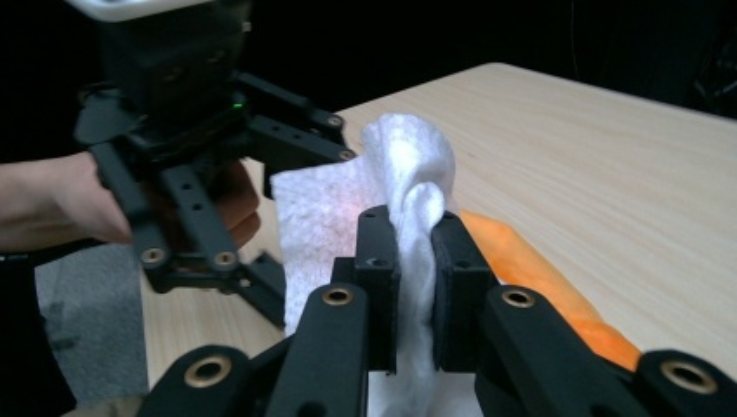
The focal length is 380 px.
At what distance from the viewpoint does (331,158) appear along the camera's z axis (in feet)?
0.539

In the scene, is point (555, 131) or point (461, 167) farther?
point (555, 131)

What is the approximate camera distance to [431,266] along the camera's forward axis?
0.085 metres

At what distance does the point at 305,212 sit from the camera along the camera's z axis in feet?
0.398

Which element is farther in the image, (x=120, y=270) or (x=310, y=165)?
(x=120, y=270)

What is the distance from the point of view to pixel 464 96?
55.3cm

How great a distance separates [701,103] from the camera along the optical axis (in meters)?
1.395

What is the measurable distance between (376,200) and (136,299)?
1.351m

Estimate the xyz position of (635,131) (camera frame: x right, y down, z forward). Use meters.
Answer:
(0.297, -0.086, 0.417)

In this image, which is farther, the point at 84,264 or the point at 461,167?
the point at 84,264

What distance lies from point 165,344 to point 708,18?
69.31 inches

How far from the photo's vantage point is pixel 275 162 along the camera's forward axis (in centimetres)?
17.4

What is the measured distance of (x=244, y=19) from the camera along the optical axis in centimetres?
14.9

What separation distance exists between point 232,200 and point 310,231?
3.56 inches

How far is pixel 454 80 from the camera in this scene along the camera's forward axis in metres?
0.612

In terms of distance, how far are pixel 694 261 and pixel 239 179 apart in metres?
0.308

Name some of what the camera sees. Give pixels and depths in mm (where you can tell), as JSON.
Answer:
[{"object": "wipe", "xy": [409, 174], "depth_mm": 99}, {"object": "plush toy", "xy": [537, 278]}]

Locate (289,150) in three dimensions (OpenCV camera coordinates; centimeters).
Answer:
(-3.5, -2.6, 16.7)
